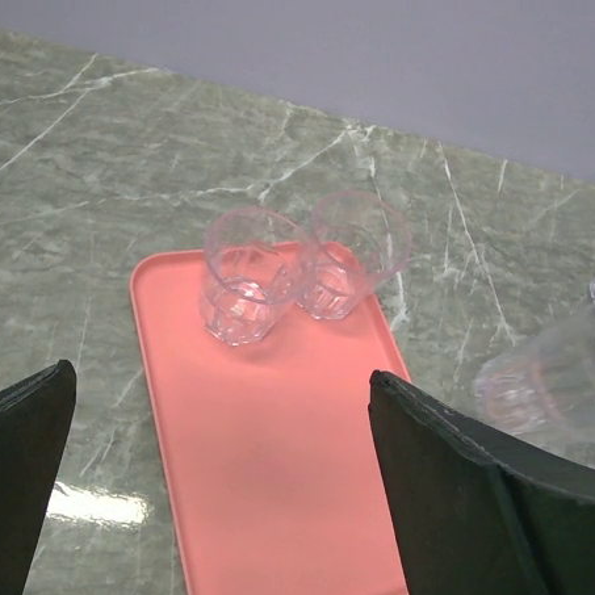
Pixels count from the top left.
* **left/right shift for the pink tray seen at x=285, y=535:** 0.04 metres right.
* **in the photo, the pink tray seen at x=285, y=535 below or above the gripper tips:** Below.
